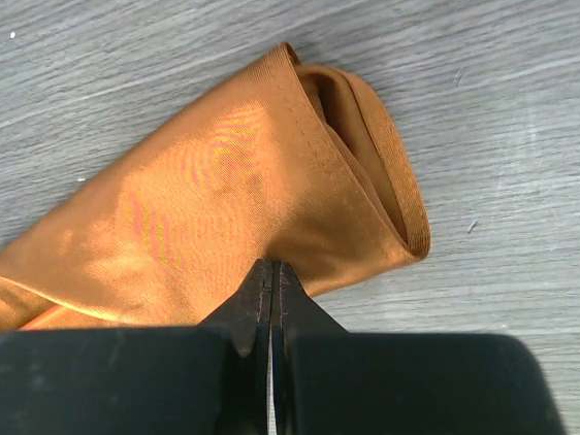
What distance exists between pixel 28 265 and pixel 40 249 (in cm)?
1.3

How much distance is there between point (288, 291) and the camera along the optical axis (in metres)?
0.110

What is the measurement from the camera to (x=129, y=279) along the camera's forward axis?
0.172 meters

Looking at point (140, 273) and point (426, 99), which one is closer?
point (426, 99)

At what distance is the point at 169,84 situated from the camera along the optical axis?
0.154m

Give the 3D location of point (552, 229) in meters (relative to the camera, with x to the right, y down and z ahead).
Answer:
(0.086, 0.004, 0.134)

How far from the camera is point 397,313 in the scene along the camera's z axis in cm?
15.9

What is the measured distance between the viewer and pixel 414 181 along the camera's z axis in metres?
0.131

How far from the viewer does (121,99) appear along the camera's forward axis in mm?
161

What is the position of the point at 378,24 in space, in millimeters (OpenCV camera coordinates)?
(28, -61, 128)

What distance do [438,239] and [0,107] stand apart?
197 mm

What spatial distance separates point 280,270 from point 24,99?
14.0 centimetres

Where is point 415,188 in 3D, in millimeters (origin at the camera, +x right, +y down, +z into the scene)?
(40, -9, 131)

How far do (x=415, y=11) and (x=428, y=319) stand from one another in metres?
0.108

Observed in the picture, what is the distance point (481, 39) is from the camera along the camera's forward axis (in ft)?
0.399

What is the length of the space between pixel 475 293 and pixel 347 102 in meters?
0.083

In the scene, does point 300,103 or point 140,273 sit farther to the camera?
point 140,273

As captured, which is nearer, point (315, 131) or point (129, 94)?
point (315, 131)

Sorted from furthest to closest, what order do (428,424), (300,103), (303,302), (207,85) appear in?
(207,85) > (300,103) > (303,302) > (428,424)

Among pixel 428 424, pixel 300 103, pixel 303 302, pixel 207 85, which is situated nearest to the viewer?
pixel 428 424

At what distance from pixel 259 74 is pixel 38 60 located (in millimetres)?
104

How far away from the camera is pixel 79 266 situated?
0.176 metres

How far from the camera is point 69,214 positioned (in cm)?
17.4
